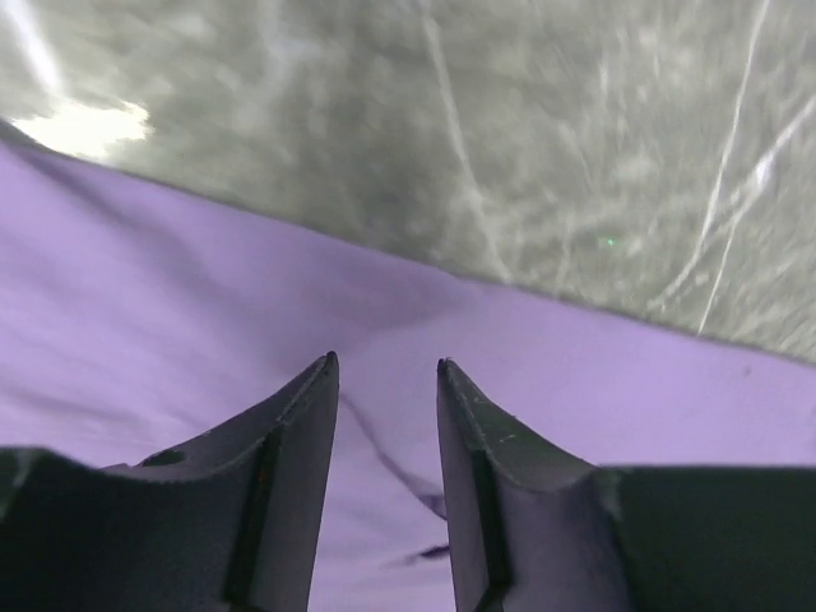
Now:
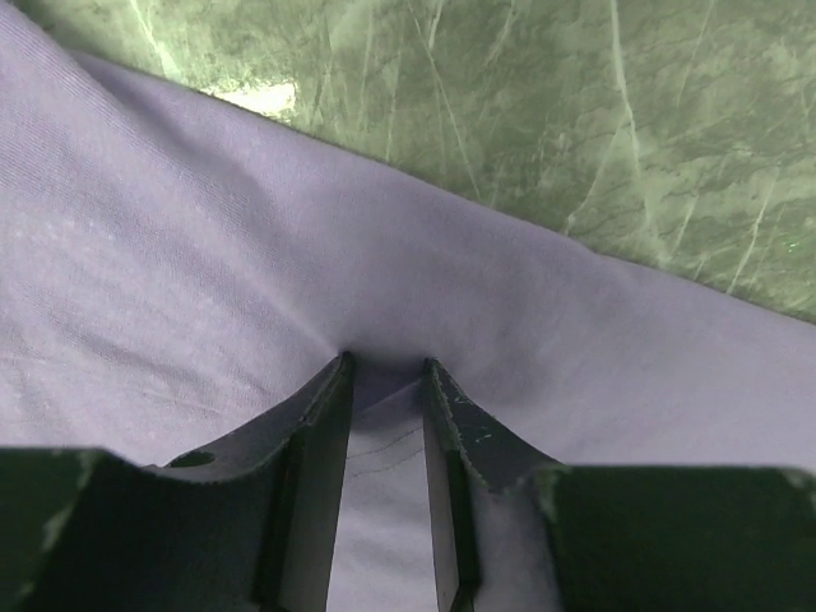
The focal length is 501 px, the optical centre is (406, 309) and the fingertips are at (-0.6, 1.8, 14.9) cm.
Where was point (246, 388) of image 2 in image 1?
[178, 422]
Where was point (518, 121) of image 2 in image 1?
[387, 182]
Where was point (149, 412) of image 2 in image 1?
[91, 455]
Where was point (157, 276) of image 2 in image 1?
[93, 329]
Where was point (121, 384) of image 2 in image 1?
[57, 430]
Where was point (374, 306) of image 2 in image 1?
[290, 340]
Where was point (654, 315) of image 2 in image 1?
[504, 319]
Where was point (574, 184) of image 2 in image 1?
[435, 227]
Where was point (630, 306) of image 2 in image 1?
[486, 314]
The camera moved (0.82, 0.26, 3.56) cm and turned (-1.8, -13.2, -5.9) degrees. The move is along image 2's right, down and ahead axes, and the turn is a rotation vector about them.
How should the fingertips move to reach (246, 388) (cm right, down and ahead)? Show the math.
Same point in image 1: (178, 422)
Lens distortion: small
Corrected for the turn = (178, 422) rotated by (1.8, 13.2, 5.9) degrees = (298, 381)
Disparity in x = 298 − 246 = 52 px
Pixels from centre = 298 − 406 = -108 px
Depth = (focal length × move right − pixels from centre × move ahead) / disparity = (501 × 0.82 − (-108) × 3.56) / 52 = (410.82 − (-384.48)) / 52 = 795.3 / 52 = 15.3 cm
Right of the camera = (x − centre x) × depth / focal length = (246 − 406) × 15.3 / 501 = -4.9 cm
Down from the camera = (y − centre y) × depth / focal length = (388 − 309) × 15.3 / 501 = 2.4 cm
From the fingertips = (right, down, depth) − fingertips = (-4.9, 2.4, 15.3) − (-0.6, 1.8, 14.9) = (-4.3, 0.6, 0.4) cm
Would closing now pinch that exact spot? maybe
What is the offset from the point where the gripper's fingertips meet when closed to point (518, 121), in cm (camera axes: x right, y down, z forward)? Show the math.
Same point in image 1: (387, 182)
Lens distortion: small
Corrected for the turn = (387, 182) rotated by (1.8, 13.2, 5.9) degrees = (518, 167)
Disparity in y = 167 − 121 = 46 px
Pixels from centre = 167 − 309 = -142 px
Depth = (focal length × move down − pixels from centre × move ahead) / disparity = (501 × 0.26 − (-142) × 3.56) / 46 = (130.26 − (-505.52)) / 46 = 635.78 / 46 = 13.8 cm
Right of the camera = (x − centre x) × depth / focal length = (518 − 406) × 13.8 / 501 = 3.1 cm
Down from the camera = (y − centre y) × depth / focal length = (121 − 309) × 13.8 / 501 = -5.2 cm
From the fingertips = (right, down, depth) − fingertips = (3.1, -5.2, 13.8) − (-0.6, 1.8, 14.9) = (3.7, -7.0, -1.1) cm
Would closing now pinch that exact spot? no
